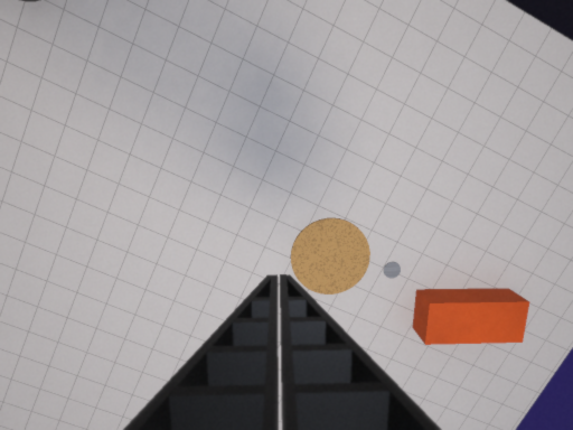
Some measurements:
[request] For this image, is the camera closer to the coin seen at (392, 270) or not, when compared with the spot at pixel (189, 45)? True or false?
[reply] False.
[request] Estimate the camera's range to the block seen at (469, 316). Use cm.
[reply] 40 cm.
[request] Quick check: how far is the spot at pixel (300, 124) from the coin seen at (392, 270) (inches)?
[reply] 8 in.
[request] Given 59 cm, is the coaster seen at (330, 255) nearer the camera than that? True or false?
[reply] True.
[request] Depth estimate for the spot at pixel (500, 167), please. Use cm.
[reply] 40 cm.
